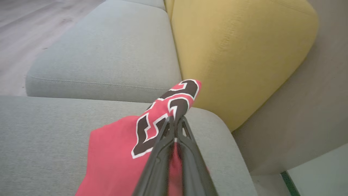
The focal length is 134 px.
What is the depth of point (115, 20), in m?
0.780
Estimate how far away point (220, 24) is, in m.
0.344
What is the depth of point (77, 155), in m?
0.242
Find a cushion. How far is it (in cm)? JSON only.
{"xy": [41, 136], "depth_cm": 25.2}
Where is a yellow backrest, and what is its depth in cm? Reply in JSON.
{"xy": [231, 49], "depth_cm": 34.9}
